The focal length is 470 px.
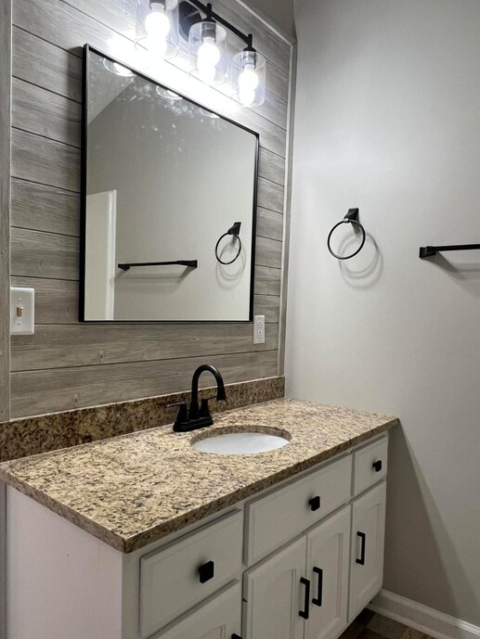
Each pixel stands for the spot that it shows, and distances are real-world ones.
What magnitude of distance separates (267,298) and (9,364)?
3.64 ft

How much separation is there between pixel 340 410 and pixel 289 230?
82 centimetres

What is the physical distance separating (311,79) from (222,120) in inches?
21.5

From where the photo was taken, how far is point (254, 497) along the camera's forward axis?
1.15 m

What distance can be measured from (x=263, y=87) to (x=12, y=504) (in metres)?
1.59

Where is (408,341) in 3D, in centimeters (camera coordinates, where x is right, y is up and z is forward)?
(65, -9, 177)

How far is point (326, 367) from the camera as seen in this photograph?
199 centimetres

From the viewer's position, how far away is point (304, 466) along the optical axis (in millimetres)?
1260

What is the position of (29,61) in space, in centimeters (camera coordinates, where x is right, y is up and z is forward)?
(-53, 65, 123)

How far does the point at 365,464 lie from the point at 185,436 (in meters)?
0.65

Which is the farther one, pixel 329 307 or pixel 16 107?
pixel 329 307

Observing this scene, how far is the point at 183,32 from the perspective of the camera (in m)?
1.61

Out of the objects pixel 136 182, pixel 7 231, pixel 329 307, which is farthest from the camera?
pixel 329 307

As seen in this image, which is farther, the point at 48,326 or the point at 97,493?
the point at 48,326

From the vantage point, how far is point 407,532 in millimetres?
1775

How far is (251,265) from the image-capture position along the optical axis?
1.94 meters

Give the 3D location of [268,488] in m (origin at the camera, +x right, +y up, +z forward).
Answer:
(0.07, -0.43, 1.19)

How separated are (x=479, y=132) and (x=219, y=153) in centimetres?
92

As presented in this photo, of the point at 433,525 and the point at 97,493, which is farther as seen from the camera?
the point at 433,525

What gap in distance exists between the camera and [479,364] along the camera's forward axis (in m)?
1.61

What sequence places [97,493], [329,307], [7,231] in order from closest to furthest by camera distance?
[97,493] → [7,231] → [329,307]

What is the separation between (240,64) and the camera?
174cm

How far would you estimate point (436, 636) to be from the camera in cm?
168
